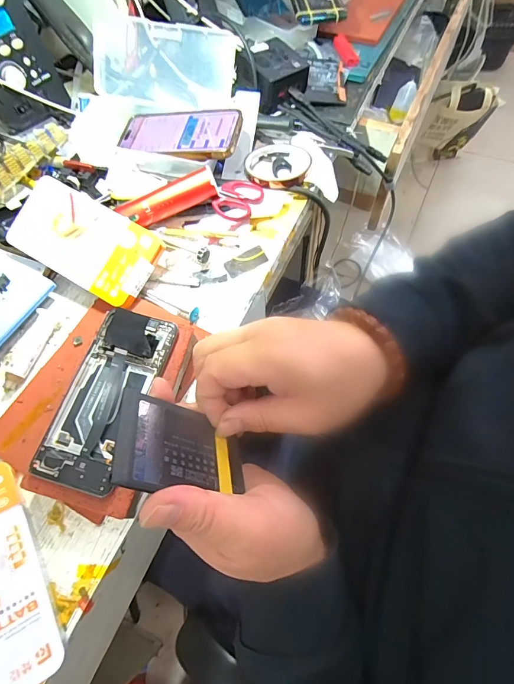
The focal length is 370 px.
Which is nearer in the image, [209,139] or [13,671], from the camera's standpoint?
[13,671]

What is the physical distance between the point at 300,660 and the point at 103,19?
2.641 feet

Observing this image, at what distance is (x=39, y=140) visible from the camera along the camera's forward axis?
53.9cm

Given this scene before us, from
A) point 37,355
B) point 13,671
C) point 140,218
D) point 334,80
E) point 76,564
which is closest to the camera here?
point 13,671

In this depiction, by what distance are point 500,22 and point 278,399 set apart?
2447 millimetres

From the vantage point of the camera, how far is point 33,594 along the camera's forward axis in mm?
286

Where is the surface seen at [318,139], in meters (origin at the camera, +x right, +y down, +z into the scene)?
(0.087, -0.287, 0.520)

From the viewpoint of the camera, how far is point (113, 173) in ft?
1.625

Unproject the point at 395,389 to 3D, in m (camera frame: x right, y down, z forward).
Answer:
(0.095, 0.033, 0.253)

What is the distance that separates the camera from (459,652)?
0.154 m

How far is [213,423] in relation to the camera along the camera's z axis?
24.7 centimetres

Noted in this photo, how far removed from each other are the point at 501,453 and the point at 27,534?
355 mm

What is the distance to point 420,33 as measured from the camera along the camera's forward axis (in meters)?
0.789

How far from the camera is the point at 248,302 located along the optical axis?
0.418m

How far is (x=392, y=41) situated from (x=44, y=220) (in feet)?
2.119

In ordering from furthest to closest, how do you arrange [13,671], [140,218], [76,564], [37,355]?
1. [140,218]
2. [37,355]
3. [76,564]
4. [13,671]

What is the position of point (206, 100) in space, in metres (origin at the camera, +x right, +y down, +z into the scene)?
(-0.080, -0.384, 0.585)

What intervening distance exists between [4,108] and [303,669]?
730mm

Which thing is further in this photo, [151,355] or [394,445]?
[151,355]

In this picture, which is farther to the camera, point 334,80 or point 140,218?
point 334,80

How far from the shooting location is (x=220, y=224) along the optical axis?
1.497ft

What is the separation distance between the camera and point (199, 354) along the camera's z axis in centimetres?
25.3

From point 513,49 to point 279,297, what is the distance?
7.472 feet
